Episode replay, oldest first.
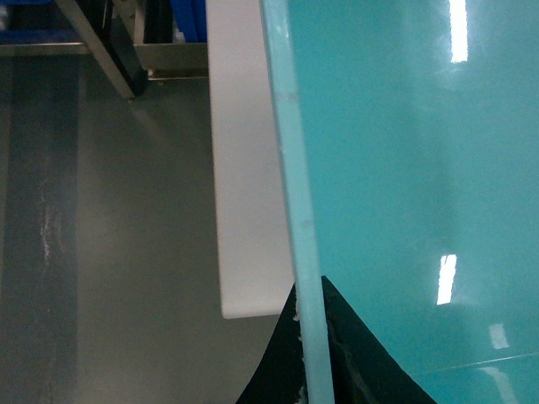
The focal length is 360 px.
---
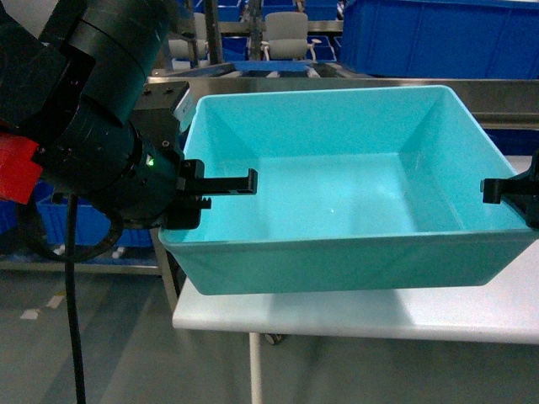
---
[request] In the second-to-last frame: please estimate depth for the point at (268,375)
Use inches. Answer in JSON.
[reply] {"answer_in": 2.5}
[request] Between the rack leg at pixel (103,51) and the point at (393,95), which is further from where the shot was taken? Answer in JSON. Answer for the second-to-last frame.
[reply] {"answer": "rack leg at pixel (103,51)"}
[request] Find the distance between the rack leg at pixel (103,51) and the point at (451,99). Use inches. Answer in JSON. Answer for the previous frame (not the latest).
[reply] {"answer_in": 33.3}
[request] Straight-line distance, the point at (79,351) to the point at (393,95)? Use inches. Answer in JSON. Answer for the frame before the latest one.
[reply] {"answer_in": 38.6}
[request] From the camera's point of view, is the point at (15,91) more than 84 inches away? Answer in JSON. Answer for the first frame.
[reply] {"answer": false}
